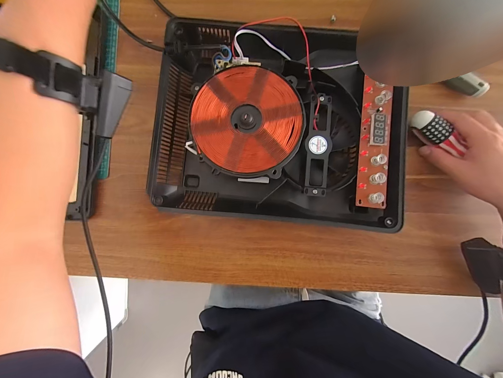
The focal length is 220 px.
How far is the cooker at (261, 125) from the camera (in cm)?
32.6
